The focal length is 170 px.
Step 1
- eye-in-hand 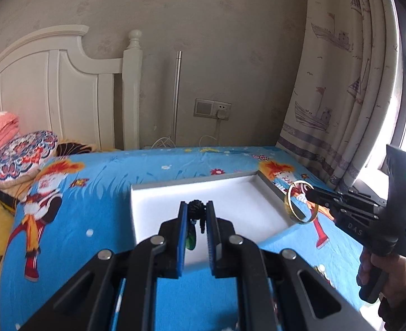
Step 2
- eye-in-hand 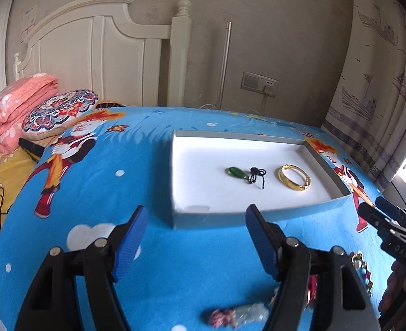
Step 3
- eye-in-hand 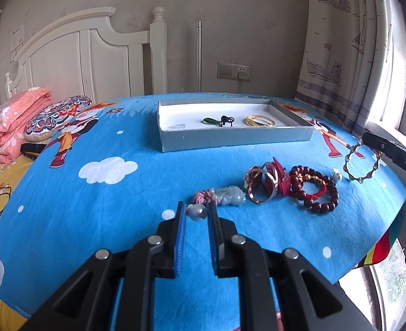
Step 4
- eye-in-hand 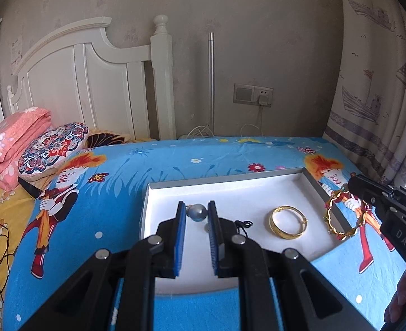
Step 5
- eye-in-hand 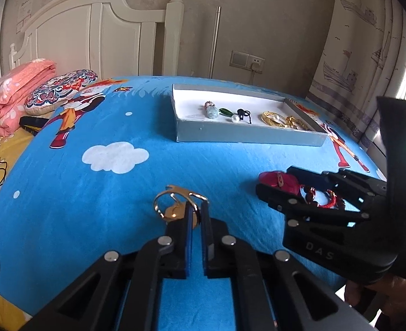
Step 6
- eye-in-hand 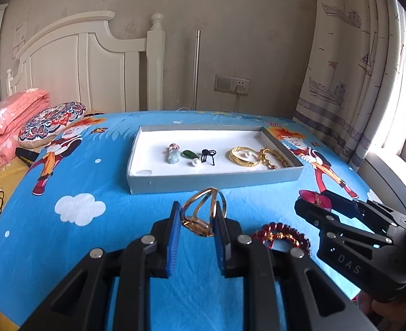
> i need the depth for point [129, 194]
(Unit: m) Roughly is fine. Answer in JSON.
{"answer_m": 0.23}
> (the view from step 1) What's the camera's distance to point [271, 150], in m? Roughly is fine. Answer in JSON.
{"answer_m": 0.63}
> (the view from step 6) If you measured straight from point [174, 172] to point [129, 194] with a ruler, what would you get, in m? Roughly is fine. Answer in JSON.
{"answer_m": 0.08}
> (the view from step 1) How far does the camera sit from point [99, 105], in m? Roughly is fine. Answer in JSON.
{"answer_m": 0.67}
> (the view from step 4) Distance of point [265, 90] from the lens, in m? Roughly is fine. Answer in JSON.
{"answer_m": 0.68}
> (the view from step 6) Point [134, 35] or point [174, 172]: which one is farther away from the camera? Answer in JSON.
{"answer": "point [134, 35]"}
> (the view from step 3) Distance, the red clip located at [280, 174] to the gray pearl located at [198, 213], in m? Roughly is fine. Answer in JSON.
{"answer_m": 0.10}
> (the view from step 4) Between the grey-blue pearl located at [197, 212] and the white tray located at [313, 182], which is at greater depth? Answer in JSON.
{"answer": "white tray"}
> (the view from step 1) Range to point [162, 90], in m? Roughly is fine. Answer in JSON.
{"answer_m": 0.74}
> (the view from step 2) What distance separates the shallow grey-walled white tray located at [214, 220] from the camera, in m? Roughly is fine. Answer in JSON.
{"answer_m": 0.17}
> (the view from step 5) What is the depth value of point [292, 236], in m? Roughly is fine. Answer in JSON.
{"answer_m": 0.09}
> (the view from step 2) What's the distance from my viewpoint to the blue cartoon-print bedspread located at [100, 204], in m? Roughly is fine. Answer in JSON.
{"answer_m": 0.19}
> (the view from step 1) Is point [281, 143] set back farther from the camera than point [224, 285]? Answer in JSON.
{"answer": true}
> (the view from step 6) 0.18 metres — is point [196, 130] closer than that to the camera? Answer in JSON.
{"answer": false}
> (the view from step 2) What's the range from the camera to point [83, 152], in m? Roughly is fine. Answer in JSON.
{"answer_m": 0.26}
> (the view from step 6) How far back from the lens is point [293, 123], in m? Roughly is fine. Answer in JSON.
{"answer_m": 0.60}
